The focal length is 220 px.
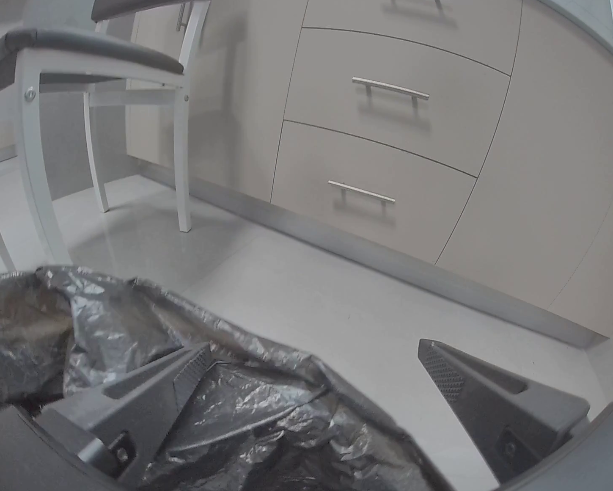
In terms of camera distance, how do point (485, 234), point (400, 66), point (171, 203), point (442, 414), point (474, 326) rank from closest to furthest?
point (442, 414), point (400, 66), point (485, 234), point (474, 326), point (171, 203)

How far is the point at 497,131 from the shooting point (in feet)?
1.005

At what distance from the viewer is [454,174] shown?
38.2 centimetres

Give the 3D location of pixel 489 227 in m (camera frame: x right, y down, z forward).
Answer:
(0.400, -0.036, 0.390)

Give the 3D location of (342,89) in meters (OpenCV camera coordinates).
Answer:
(0.075, -0.327, 0.395)

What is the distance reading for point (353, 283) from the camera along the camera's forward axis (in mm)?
554

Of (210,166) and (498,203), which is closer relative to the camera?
(498,203)

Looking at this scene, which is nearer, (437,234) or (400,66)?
(400,66)

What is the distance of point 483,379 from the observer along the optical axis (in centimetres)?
5.1

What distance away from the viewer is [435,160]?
387mm

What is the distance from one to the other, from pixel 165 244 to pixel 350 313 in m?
0.501

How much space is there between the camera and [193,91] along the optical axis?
527mm

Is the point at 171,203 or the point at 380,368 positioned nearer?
the point at 380,368

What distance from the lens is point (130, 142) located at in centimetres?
74.0

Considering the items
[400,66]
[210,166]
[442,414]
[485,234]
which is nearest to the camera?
[442,414]

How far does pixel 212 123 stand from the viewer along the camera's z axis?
0.552 meters

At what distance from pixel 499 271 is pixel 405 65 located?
1.658 ft

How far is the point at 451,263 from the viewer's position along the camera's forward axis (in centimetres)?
46.3

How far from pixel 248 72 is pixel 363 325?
660 millimetres

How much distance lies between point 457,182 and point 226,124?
59.4cm

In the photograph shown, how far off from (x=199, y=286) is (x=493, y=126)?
2.254 ft

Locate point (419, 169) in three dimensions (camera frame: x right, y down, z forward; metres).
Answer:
(0.235, -0.156, 0.409)

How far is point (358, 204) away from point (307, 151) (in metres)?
0.172
